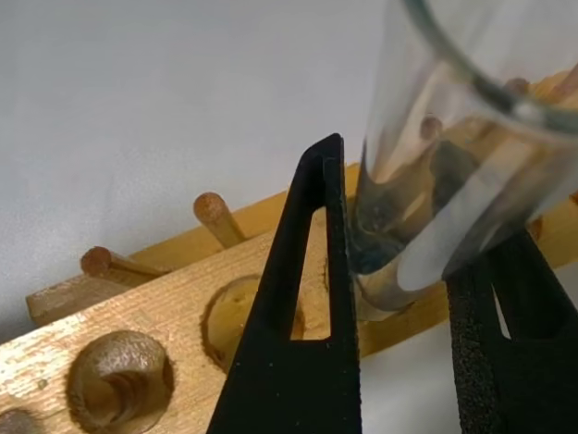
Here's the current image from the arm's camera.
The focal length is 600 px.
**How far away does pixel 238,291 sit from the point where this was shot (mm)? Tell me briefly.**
In this image, the depth of pixel 238,291 is roughly 137 millimeters.

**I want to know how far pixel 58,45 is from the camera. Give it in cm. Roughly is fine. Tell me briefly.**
From the lens, pixel 58,45 is about 25 centimeters away.

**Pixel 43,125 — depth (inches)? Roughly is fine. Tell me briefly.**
Seen from the camera, pixel 43,125 lies at a depth of 10 inches.

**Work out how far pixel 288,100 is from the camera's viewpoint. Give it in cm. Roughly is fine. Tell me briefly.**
Measured from the camera, pixel 288,100 is 24 centimeters away.

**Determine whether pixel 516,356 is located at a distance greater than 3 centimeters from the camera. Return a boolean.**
True

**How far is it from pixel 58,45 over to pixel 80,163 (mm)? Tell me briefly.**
The direct distance between pixel 58,45 and pixel 80,163 works out to 53 millimeters.

